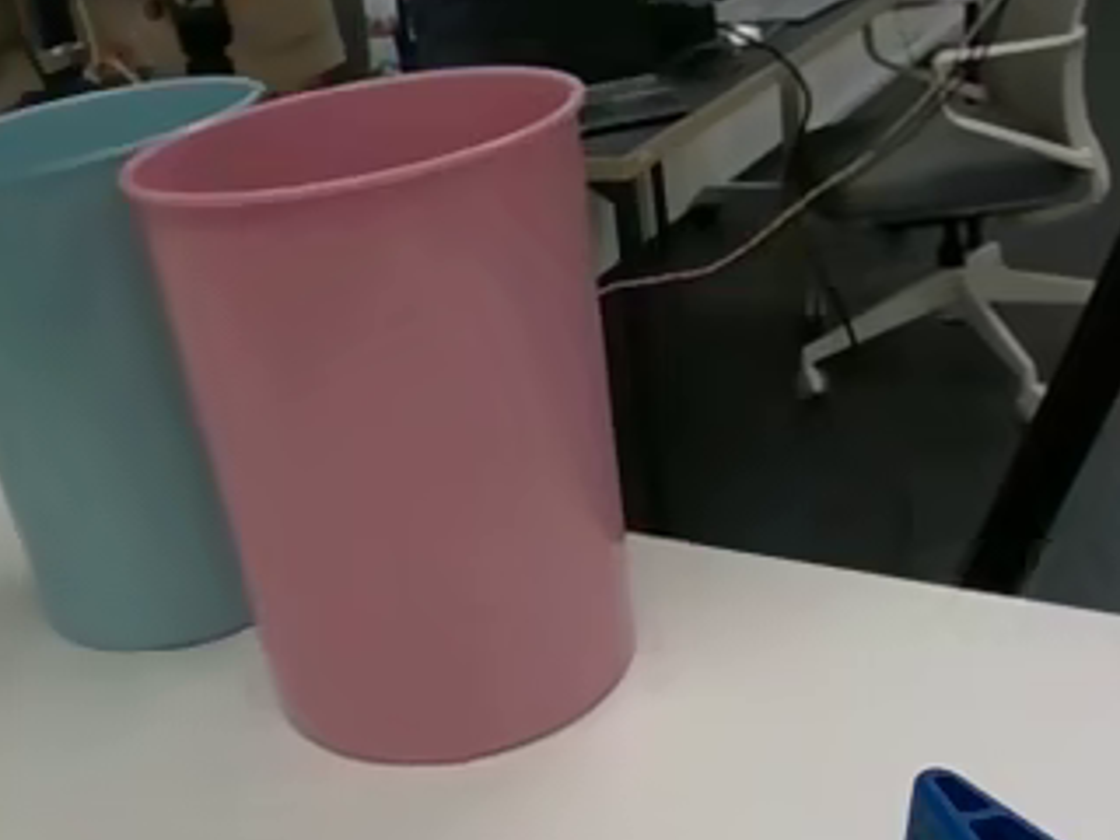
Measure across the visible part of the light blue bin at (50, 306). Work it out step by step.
Real span ≈ 24.1 cm
Opposite edges: (63, 634), (74, 98)
Span in pixels = sqrt((74 - 63)^2 + (634 - 98)^2) = 536 px
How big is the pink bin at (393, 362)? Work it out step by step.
Real span ≈ 26.5 cm
Opposite edges: (342, 89), (475, 754)
Span in pixels = sqrt((475 - 342)^2 + (754 - 89)^2) = 678 px
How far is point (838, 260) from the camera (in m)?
2.922
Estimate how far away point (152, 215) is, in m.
0.443
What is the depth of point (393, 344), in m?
0.428
